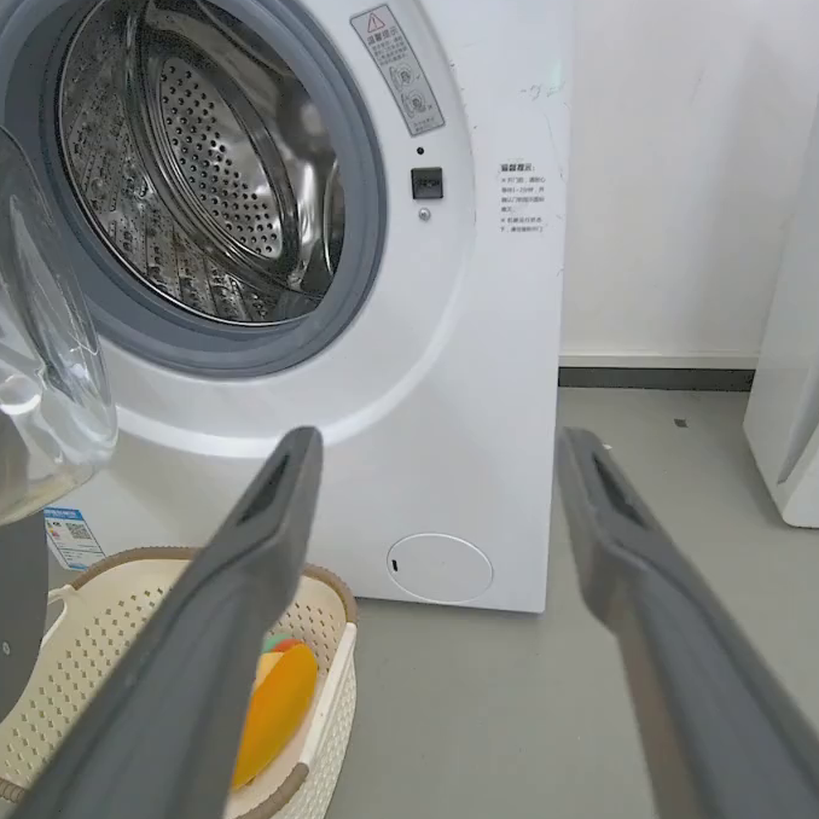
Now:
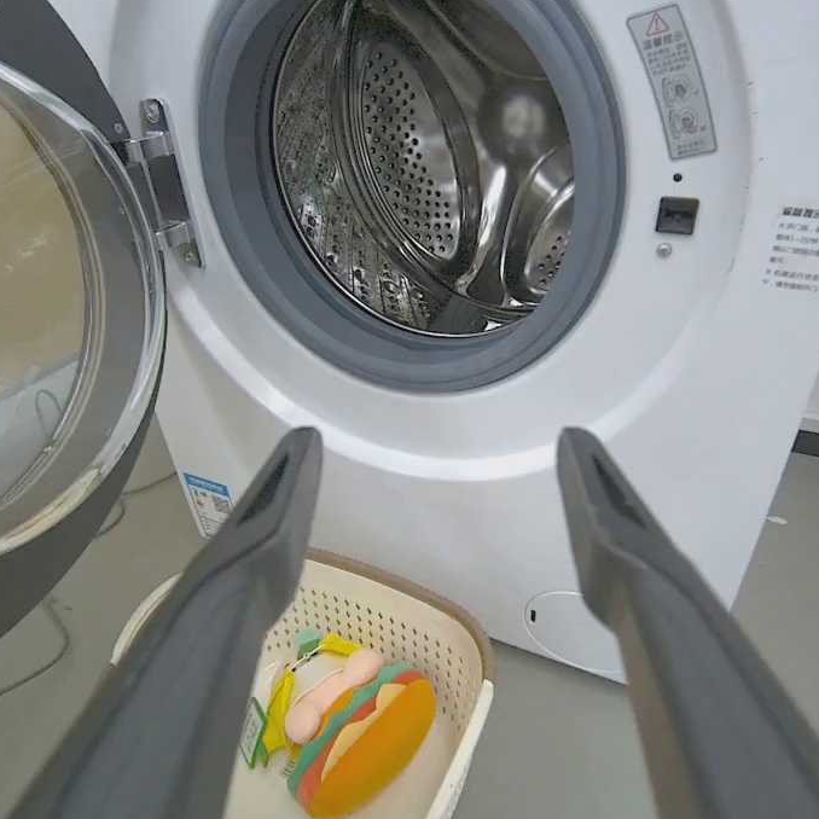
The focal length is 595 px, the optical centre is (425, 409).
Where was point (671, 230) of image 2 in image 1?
[426, 196]
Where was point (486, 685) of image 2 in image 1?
[348, 627]
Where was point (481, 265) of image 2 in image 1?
[309, 260]
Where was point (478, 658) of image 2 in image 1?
[343, 613]
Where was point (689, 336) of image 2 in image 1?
[460, 285]
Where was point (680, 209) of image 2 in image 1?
[429, 178]
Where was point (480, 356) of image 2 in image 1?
[294, 335]
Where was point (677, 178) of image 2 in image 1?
[420, 151]
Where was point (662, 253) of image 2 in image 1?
[423, 217]
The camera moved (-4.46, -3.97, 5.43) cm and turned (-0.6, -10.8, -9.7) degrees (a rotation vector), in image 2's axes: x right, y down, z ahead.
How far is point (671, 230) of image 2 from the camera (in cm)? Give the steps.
Match in image 1: (426, 196)
Lens distortion: small
Corrected for the turn = (426, 196) rotated by (0.6, 10.8, 9.7) degrees = (577, 197)
Parallax in x = 577 − 671 = -94 px
Pixels from centre = 577 − 425 = 152 px
Depth = (focal length × move right − pixels from centre × move ahead) / parallax = (595 × (-4.46) − 152 × 5.43) / (-94) = (-2653.7 − 825.36) / (-94) = -3479.06 / (-94) = 37.0 cm
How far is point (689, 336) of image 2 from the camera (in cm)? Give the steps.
Match in image 1: (460, 285)
Lens distortion: small
Corrected for the turn = (460, 285) rotated by (0.6, 10.8, 9.7) degrees = (597, 292)
Parallax in x = 597 − 689 = -92 px
Pixels from centre = 597 − 425 = 172 px
Depth = (focal length × move right − pixels from centre × move ahead) / parallax = (595 × (-4.46) − 172 × 5.43) / (-92) = (-2653.7 − 933.96) / (-92) = -3587.66 / (-92) = 39.0 cm
